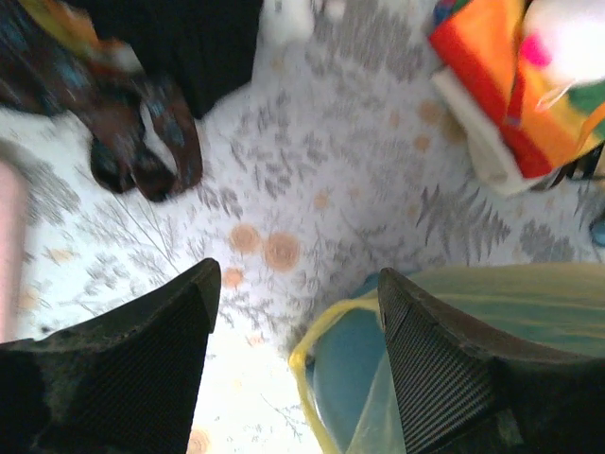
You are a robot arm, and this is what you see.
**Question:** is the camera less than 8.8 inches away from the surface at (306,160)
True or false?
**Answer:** False

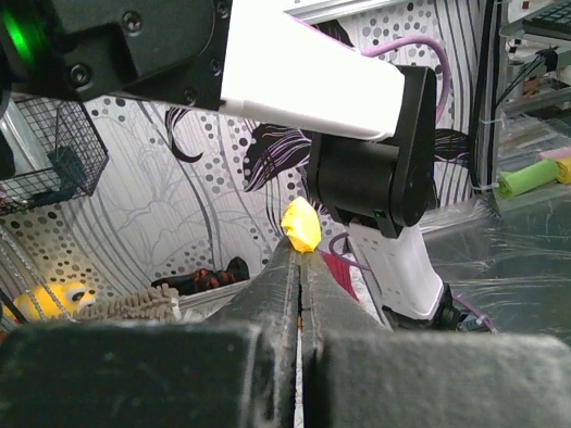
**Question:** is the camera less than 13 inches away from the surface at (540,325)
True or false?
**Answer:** False

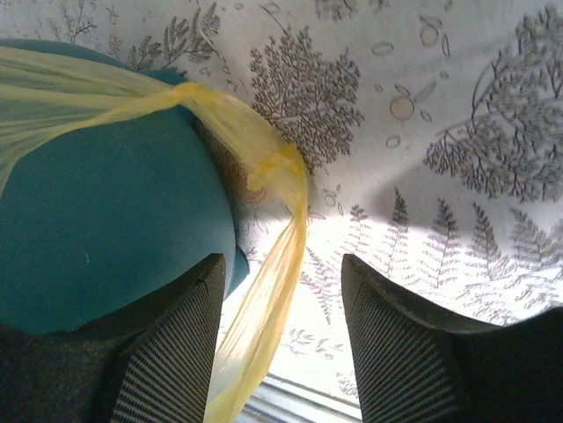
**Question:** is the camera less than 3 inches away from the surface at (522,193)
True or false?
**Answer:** False

